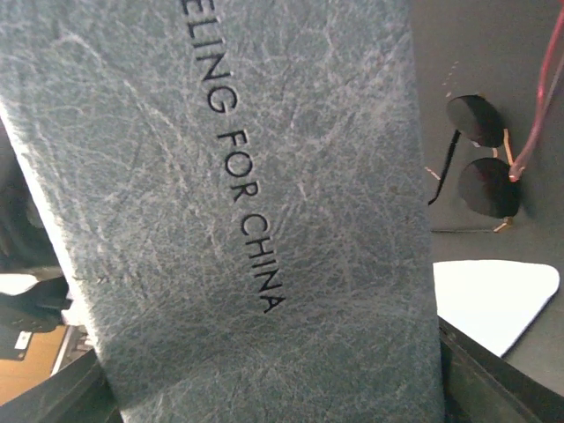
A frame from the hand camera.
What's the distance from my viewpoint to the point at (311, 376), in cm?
6.8

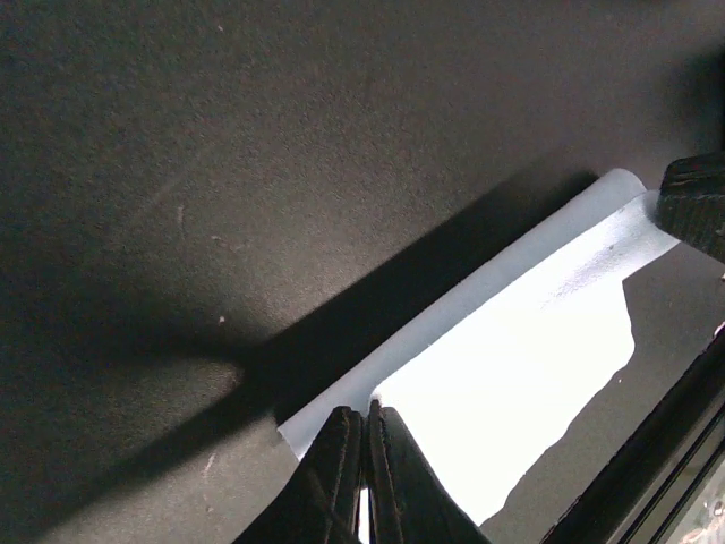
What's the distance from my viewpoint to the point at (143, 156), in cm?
8.1

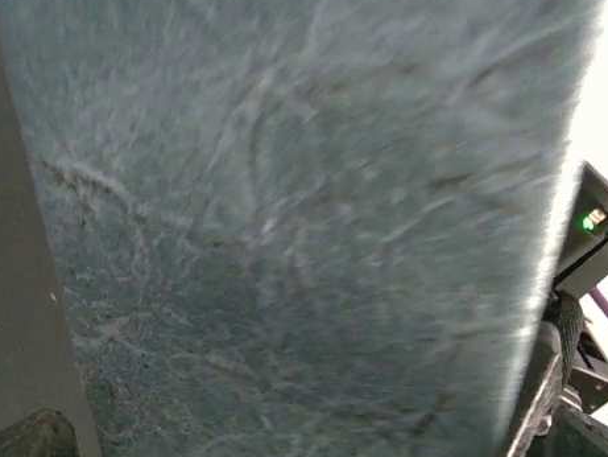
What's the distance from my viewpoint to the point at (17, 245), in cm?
40.3

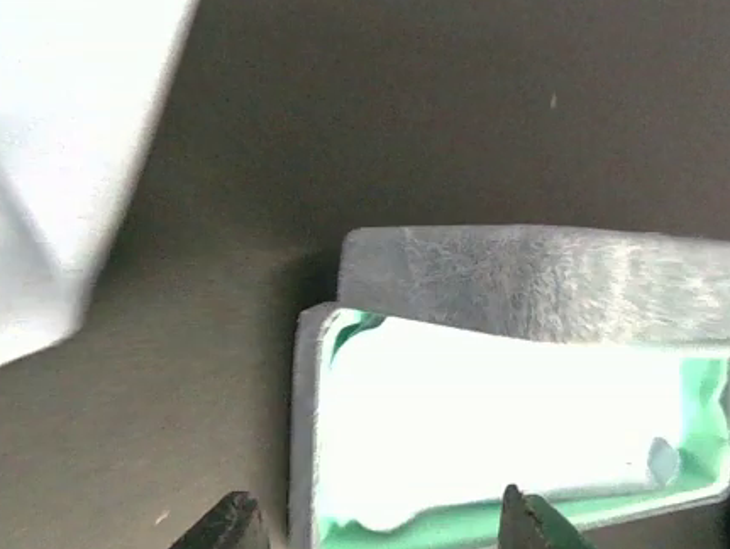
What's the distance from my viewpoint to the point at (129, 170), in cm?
13.5

